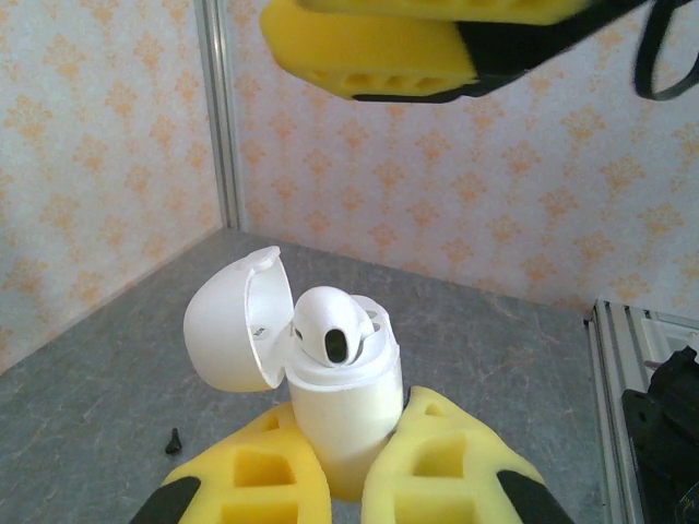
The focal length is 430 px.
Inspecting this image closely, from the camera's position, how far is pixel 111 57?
60.8 cm

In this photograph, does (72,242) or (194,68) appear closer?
(72,242)

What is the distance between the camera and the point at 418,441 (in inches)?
2.68

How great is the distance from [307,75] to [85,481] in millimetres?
479

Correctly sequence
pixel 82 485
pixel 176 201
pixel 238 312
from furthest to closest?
1. pixel 176 201
2. pixel 82 485
3. pixel 238 312

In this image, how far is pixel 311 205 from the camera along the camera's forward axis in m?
0.864

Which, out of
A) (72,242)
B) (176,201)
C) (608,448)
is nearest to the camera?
(608,448)

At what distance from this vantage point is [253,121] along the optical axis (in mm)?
823

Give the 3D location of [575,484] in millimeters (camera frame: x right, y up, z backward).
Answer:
(240, -230, -442)

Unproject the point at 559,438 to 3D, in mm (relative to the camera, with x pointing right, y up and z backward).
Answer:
(248, -202, -489)

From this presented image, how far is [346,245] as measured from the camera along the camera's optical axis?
87.5 centimetres

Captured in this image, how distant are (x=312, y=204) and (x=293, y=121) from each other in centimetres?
16.3

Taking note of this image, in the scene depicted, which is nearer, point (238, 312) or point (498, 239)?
point (238, 312)

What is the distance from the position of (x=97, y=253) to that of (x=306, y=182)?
15.16 inches

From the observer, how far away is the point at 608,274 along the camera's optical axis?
0.704 meters

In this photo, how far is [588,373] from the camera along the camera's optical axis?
57.9 cm

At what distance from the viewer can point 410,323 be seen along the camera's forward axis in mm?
658

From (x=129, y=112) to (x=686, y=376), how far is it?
0.772 metres

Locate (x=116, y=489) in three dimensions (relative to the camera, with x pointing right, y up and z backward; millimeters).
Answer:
(-225, -224, -419)

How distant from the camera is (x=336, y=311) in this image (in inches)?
2.80

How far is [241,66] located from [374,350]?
32.24 inches

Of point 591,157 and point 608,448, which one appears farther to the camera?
point 591,157
